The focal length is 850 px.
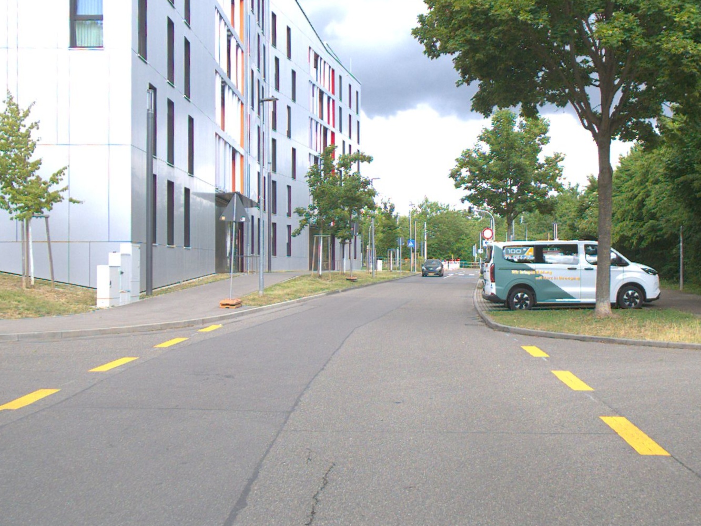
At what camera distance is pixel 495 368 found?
37.6 ft

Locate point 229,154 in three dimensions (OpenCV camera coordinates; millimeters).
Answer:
(-6141, -5237, 43350)

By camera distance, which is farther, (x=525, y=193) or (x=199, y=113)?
(x=525, y=193)

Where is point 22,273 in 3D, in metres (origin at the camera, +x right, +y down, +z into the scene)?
(-9.91, 0.30, 26.24)

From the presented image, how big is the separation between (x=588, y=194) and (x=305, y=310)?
4361 cm

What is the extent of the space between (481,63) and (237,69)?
29539mm

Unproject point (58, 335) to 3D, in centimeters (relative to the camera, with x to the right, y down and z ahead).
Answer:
(-538, 128, 1597)

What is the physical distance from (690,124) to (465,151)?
1098 inches

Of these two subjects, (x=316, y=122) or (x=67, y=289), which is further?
(x=316, y=122)

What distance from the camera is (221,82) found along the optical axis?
135 feet

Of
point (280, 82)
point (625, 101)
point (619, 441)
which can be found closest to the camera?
point (619, 441)

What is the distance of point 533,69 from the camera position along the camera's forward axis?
67.2 ft

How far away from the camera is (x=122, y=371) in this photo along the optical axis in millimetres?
11705

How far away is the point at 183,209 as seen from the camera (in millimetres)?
32731

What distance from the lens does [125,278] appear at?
2341 centimetres

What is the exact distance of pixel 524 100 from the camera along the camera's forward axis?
19768mm

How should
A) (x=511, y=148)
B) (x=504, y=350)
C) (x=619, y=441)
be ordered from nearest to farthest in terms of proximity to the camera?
(x=619, y=441) → (x=504, y=350) → (x=511, y=148)

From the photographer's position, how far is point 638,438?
7.21 metres

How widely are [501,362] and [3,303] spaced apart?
13.2 meters

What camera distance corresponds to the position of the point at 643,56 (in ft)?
51.3

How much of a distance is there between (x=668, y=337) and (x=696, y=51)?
477 cm

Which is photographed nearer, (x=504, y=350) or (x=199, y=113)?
(x=504, y=350)

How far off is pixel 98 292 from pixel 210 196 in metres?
12.6
